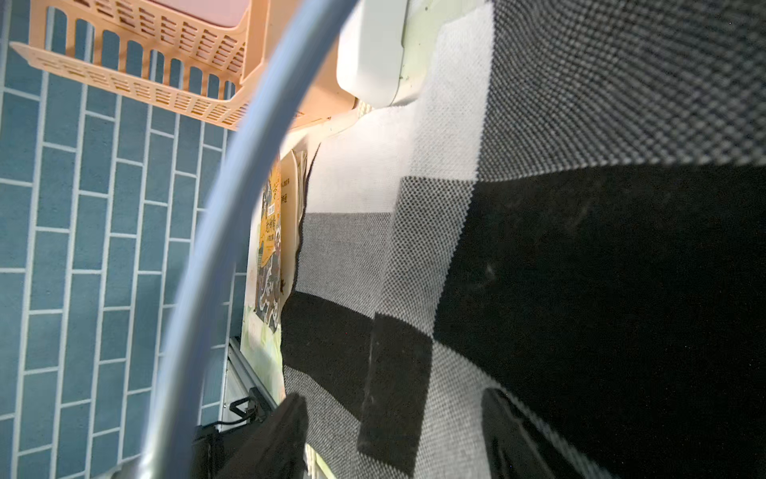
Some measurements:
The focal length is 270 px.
Operator: Report the distance the plaid cloth located at (533, 252) lies ahead of the fingertips along the gripper's heading.
Robot: It's 3.2 cm.
Operator: How much should the hand move in the plane normal to the approach direction to point right at the plaid cloth located at (533, 252)?
Robot: Correction is 5.7 cm to the right and 3.9 cm up.
